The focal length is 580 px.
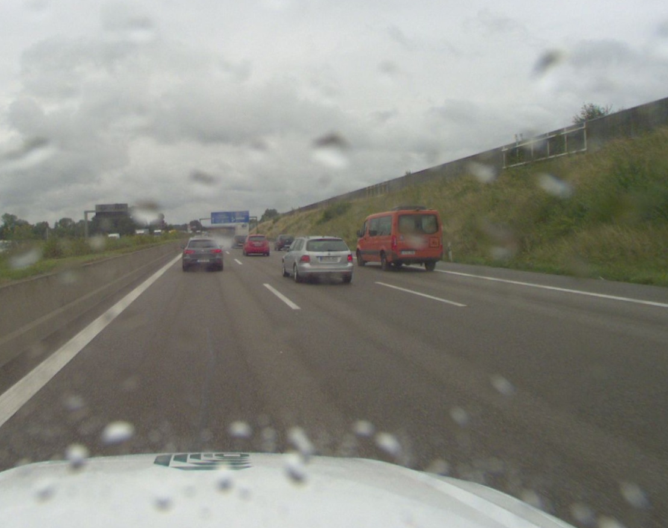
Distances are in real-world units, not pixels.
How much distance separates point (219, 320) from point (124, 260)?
883 cm

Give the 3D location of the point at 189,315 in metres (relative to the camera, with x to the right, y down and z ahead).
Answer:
(-2.76, 0.96, 10.69)

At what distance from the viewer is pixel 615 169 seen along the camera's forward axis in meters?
34.0

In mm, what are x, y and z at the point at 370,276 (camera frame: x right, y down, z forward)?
(965, 405, 20858)

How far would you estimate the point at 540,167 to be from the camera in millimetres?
44134

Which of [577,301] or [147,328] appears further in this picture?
[577,301]

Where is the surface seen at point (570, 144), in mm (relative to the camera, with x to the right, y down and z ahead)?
(15209, -8173, 44383)

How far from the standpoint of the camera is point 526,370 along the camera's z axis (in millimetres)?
7091

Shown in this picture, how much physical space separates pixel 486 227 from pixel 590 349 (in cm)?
3186

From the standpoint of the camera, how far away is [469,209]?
47.1m

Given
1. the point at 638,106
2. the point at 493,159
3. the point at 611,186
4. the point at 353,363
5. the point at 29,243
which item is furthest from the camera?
the point at 493,159

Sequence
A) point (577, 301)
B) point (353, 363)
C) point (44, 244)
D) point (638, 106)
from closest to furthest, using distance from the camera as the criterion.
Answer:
point (353, 363) < point (577, 301) < point (44, 244) < point (638, 106)

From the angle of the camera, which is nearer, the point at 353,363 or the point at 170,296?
the point at 353,363

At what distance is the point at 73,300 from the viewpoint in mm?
10276

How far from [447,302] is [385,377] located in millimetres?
7301

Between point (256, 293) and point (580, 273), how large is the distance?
42.3ft

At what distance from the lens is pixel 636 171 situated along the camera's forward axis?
3059 cm

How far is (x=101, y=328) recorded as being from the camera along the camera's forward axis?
8.95 meters

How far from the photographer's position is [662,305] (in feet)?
43.9

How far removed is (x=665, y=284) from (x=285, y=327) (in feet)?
44.1

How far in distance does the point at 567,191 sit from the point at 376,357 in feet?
98.2

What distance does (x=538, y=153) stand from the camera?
158ft

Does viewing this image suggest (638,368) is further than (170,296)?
No
